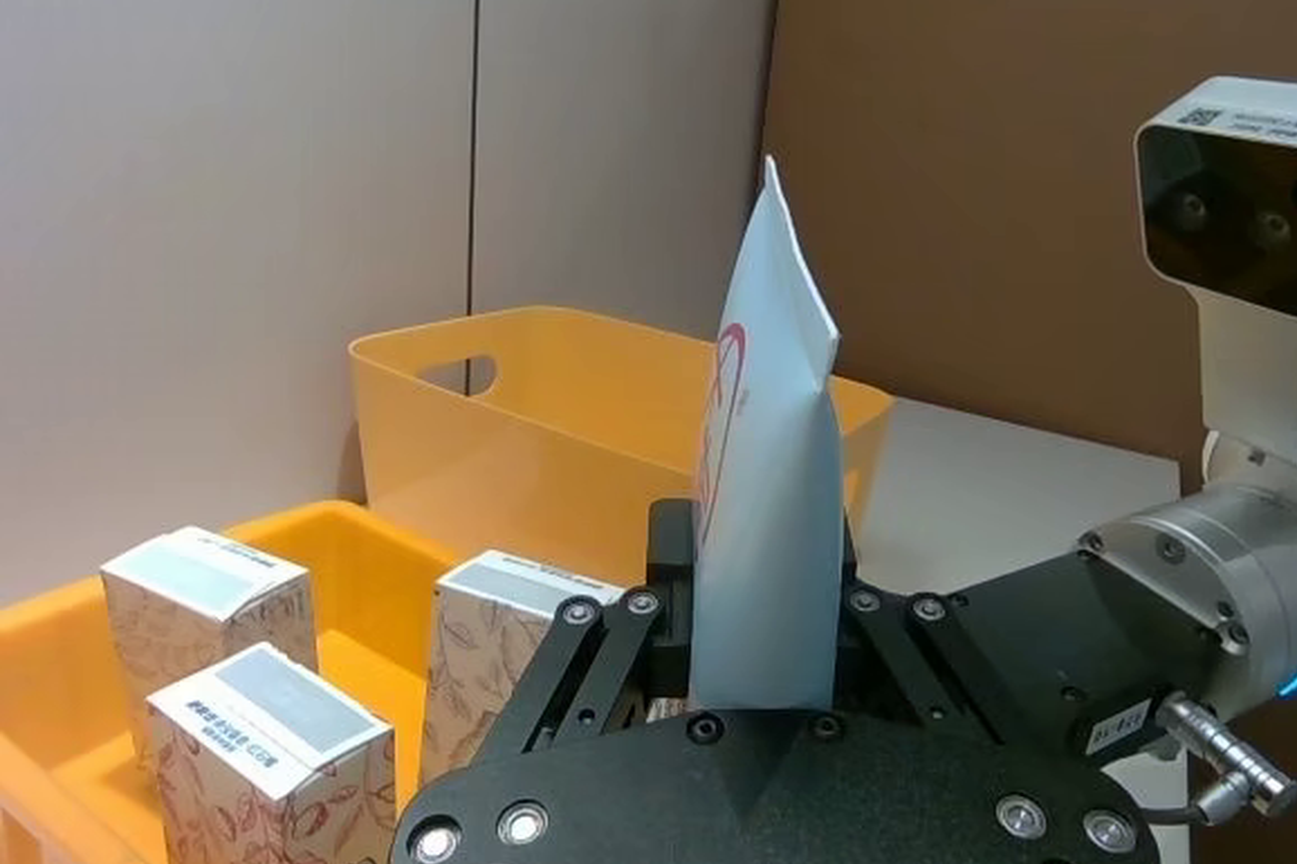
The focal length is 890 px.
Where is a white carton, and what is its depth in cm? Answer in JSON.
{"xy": [277, 768], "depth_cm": 22.5}
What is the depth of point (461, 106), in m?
0.595
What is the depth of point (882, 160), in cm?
90.2
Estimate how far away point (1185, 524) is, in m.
0.233
